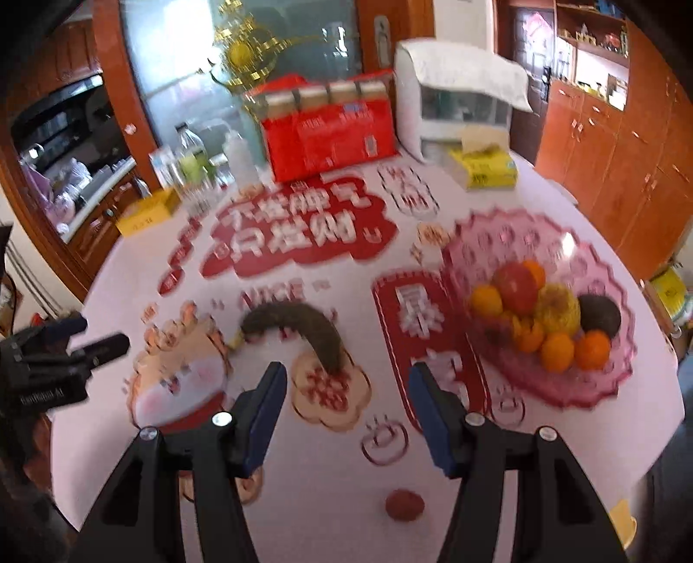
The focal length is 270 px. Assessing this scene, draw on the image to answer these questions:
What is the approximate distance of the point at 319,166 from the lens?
0.509 meters

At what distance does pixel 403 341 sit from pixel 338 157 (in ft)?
1.384

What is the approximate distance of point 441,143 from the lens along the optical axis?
0.473 m

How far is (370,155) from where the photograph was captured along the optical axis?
0.531 m

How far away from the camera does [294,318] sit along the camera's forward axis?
28.4 cm

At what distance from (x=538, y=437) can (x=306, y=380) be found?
0.233m

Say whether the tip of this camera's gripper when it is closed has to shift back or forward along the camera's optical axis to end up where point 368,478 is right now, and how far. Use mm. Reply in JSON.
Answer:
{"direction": "forward", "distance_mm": 70}

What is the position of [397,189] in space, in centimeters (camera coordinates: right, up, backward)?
(9.6, 21.0, -47.4)

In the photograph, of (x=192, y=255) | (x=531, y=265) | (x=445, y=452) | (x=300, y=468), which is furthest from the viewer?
(x=192, y=255)

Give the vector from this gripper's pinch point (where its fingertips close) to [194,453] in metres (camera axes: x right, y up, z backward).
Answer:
(-0.045, -0.008, 0.072)

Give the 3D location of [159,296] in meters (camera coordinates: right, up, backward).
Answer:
(-0.316, 0.003, -0.364)

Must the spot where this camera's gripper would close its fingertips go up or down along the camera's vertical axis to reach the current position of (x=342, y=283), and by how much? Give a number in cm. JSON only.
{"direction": "up", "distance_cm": 5.5}

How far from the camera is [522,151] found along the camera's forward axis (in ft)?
7.053

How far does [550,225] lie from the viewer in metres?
0.290

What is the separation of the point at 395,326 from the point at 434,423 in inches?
8.50

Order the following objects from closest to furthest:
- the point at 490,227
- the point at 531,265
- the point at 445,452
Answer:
1. the point at 445,452
2. the point at 531,265
3. the point at 490,227

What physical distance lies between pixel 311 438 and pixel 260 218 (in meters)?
0.386

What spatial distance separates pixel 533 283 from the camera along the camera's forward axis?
23.7 centimetres

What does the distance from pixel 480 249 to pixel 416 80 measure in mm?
368

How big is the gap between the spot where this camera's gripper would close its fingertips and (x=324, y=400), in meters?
0.141

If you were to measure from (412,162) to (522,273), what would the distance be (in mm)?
421

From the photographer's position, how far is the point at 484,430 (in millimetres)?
68

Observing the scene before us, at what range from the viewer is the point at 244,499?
188 mm

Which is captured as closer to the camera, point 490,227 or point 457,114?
point 490,227

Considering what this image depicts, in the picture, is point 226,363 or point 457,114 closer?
point 226,363

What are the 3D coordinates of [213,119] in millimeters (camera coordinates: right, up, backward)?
(-359, 480, -523)

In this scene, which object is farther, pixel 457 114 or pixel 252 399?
pixel 457 114
